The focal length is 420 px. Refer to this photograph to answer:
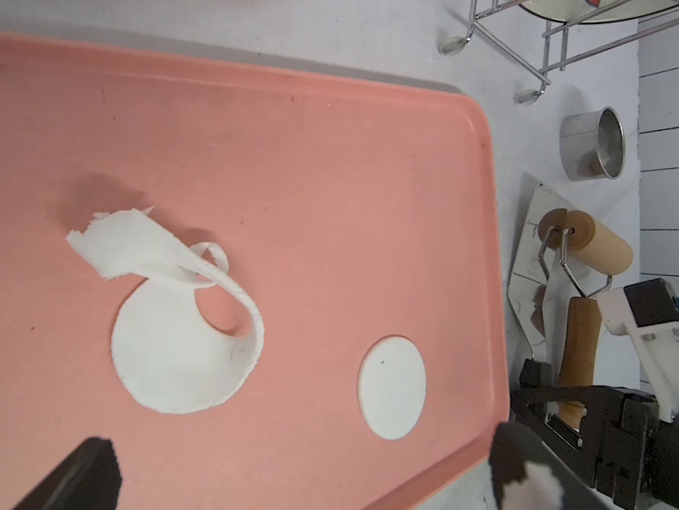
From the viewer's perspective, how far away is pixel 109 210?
186 millimetres

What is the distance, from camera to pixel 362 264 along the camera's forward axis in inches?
11.79

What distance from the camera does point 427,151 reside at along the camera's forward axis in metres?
0.339

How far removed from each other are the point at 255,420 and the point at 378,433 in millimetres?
103

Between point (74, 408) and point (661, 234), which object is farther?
point (661, 234)

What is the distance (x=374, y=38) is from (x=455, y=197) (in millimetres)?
137

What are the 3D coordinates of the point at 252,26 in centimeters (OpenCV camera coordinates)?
(-5.1, -12.5, 23.3)

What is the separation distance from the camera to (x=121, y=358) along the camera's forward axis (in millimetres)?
192

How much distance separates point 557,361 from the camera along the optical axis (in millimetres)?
466

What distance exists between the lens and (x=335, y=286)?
0.927 ft

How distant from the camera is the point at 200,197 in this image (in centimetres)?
21.6

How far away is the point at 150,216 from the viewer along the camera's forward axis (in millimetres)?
199

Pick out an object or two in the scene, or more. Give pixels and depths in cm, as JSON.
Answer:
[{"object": "dough", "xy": [176, 347], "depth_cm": 20.9}, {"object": "pink tray", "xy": [313, 142], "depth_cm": 26.7}]

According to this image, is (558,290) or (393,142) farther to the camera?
(558,290)

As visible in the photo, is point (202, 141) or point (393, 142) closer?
point (202, 141)

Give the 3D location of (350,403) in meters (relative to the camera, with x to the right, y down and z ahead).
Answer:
(0.005, 0.089, 0.296)

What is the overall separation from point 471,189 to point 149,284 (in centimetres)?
27.7

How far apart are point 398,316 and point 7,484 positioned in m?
0.242
